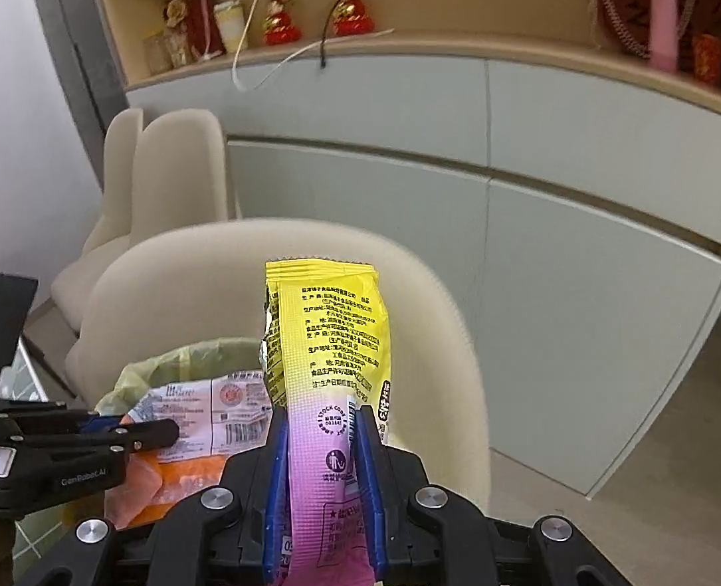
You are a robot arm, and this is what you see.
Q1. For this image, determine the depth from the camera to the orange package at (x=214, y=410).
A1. 24.9 cm

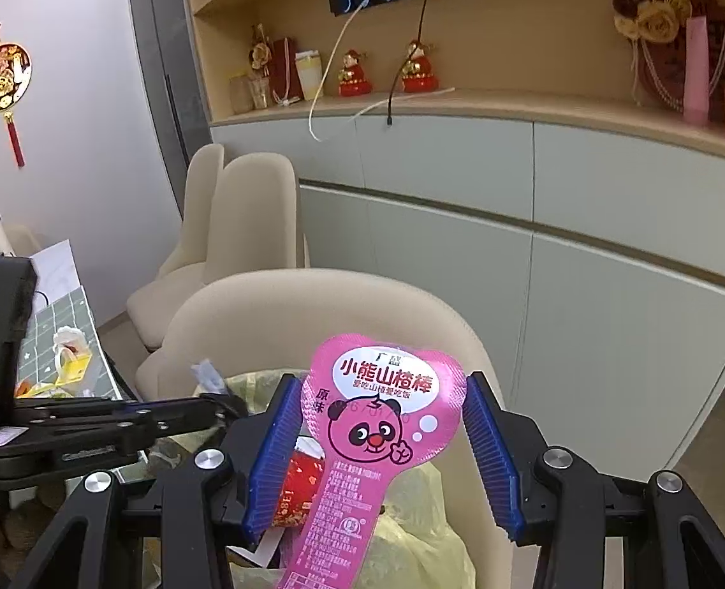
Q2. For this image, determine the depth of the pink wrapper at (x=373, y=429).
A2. 11.2 cm

